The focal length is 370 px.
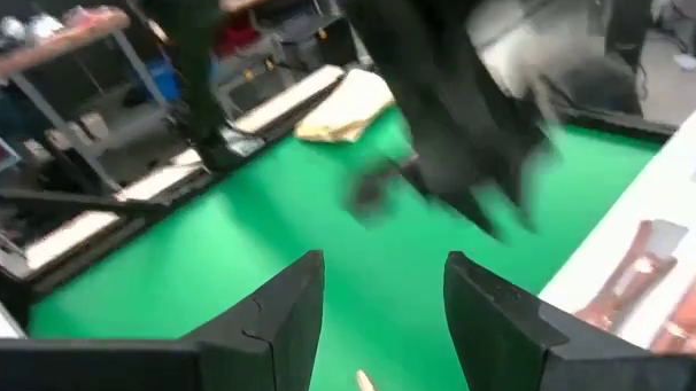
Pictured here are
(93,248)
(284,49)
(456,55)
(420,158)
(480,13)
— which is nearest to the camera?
(480,13)

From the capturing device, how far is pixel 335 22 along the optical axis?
8.126 feet

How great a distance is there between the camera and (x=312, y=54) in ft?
8.078

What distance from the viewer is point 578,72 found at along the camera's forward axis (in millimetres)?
200

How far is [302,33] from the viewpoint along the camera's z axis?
2429 millimetres

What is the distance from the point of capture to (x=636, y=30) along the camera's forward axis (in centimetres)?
149.6

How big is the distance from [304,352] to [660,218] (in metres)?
0.428

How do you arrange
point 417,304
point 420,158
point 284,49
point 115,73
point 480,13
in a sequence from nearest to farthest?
point 480,13 → point 420,158 → point 417,304 → point 284,49 → point 115,73

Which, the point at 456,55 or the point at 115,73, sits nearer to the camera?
the point at 456,55

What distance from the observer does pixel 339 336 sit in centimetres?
37.5

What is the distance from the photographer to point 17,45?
2022mm

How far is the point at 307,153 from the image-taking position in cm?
66.2

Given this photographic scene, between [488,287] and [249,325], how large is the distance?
5.1 centimetres

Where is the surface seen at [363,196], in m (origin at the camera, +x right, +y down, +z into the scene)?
(0.011, 0.001, 0.254)

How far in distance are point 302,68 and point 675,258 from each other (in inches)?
98.23

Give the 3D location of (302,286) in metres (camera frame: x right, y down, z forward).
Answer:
(-0.010, 0.019, 0.078)

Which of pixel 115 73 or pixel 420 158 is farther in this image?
pixel 115 73

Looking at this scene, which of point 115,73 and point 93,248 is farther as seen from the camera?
point 115,73

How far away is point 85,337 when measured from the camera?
0.494 meters

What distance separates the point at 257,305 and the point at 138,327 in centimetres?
48.4

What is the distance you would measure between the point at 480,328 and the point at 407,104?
0.528ft

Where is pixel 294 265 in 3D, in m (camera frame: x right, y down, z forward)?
(-0.013, 0.017, 0.091)

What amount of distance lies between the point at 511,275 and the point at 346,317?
0.571ft
